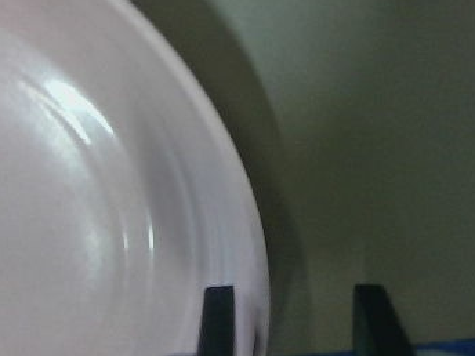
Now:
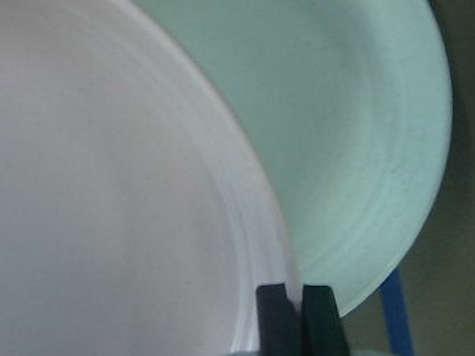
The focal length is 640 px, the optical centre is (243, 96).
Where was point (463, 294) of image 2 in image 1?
out of view
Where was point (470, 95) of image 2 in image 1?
out of view
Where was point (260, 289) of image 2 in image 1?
on the gripper
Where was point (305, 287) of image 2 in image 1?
on the gripper
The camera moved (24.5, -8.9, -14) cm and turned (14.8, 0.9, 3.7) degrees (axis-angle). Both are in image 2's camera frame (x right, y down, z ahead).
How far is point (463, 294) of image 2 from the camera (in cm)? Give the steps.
Same point in image 1: out of view, so can't triangulate
Depth: about 29.3 cm
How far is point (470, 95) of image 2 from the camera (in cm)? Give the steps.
Same point in image 1: out of view, so can't triangulate
Depth: about 28.8 cm
